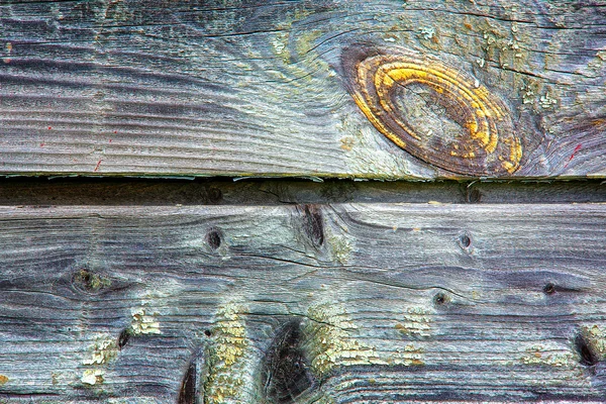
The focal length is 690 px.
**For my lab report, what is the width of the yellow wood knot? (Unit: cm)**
About 4.1 cm.

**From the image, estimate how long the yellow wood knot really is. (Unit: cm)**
About 8.8 cm.

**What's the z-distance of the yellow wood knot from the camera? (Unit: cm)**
About 29.6 cm.

